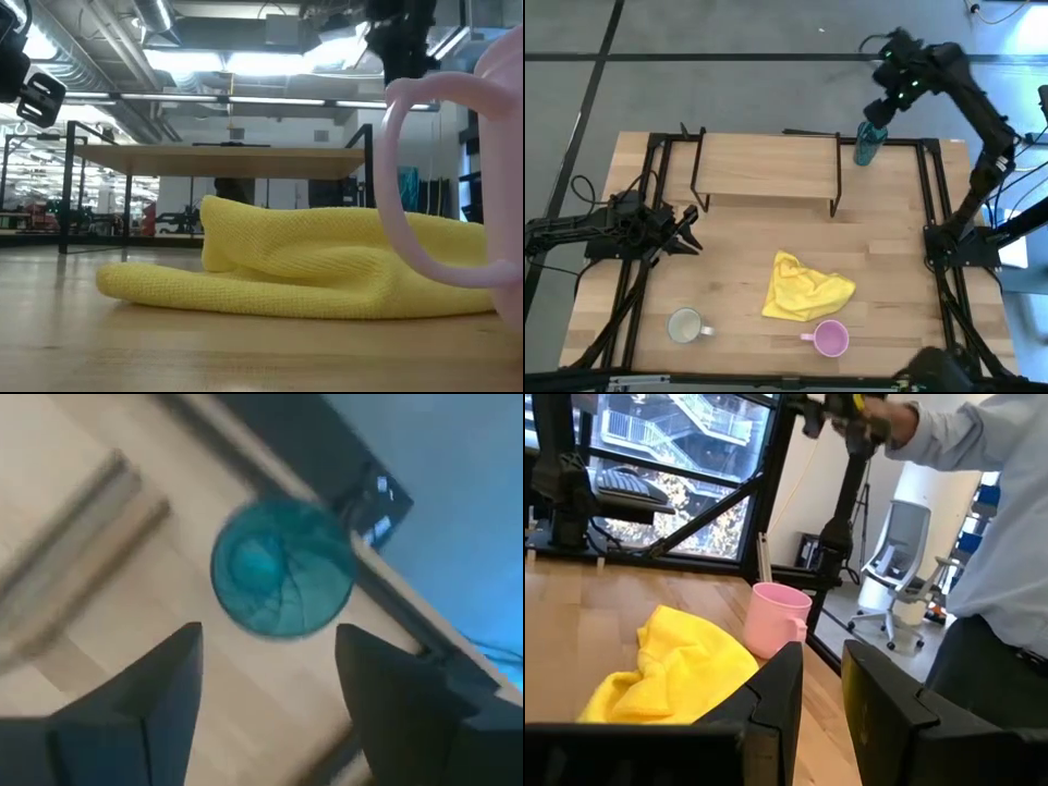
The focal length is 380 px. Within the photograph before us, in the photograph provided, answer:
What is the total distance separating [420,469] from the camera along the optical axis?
1.26 m

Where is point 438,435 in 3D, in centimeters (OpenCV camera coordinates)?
(56.3, -49.6, 126.0)

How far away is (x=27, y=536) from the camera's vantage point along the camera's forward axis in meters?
0.36

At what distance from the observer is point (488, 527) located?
1.31 metres

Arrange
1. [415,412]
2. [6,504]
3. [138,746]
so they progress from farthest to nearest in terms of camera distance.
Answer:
[415,412] → [6,504] → [138,746]

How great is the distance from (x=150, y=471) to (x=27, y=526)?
0.14 m

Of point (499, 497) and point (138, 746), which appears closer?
point (138, 746)

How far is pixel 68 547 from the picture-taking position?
37.0 cm

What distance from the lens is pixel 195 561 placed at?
1.282 feet

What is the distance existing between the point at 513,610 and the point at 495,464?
19.08 inches

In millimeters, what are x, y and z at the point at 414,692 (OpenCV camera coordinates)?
(29, 19, 75)

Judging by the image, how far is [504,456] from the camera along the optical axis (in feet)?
4.24

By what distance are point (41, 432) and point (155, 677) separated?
383 millimetres

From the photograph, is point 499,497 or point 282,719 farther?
point 499,497

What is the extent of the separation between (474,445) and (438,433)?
127mm

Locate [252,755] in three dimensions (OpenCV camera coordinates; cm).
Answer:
(-1.1, 17.9, 41.5)

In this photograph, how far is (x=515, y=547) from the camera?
132.4cm

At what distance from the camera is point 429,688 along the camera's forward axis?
74 mm

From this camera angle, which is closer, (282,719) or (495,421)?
(282,719)

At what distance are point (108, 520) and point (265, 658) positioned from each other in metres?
0.22

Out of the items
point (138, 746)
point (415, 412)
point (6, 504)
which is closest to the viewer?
point (138, 746)

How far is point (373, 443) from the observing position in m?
1.24

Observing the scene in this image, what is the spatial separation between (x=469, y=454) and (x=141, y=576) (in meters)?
1.27
